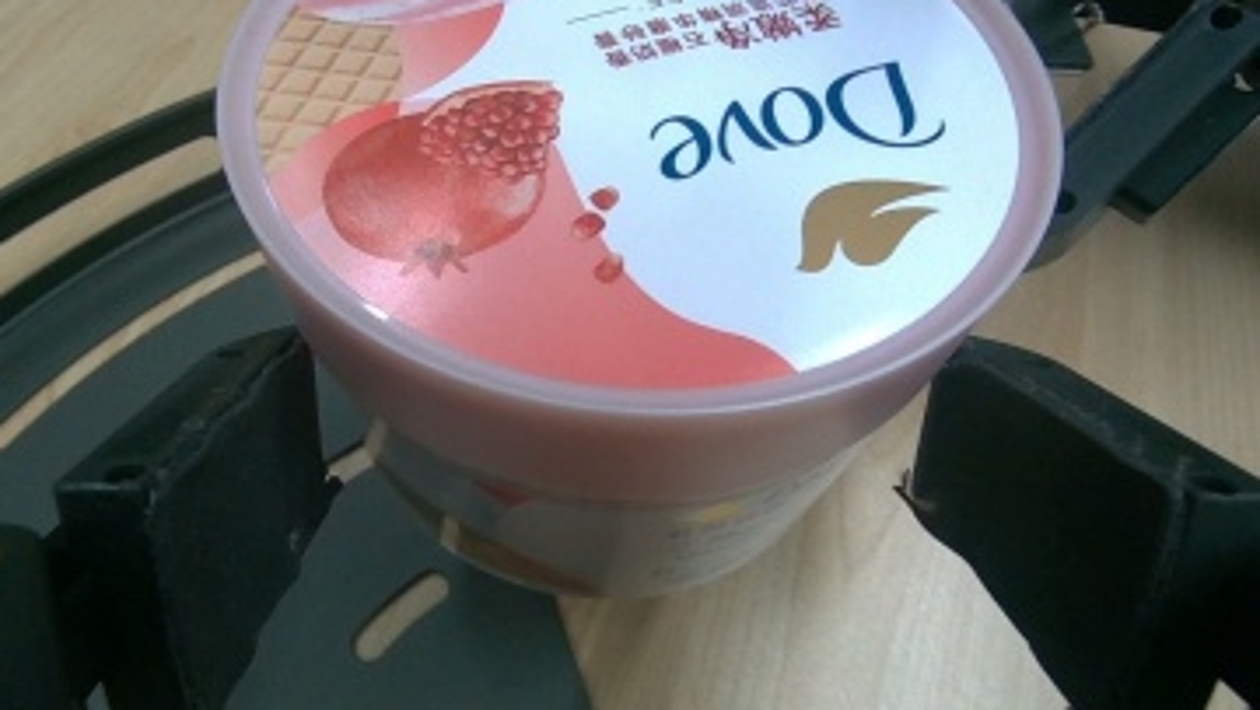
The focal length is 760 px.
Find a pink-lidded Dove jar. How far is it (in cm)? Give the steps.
Pixel: (645, 162)
Endpoints: (271, 260), (1027, 260)
Span in pixels = 1027 - 271 = 756 px
Physical span ~ 6.9 cm
Depth = focal length * physical span / span in pixels = 760 * 6.9 / 756 = 6.9 cm
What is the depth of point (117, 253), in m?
0.237
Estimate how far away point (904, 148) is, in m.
0.074
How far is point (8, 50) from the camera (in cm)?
30.4
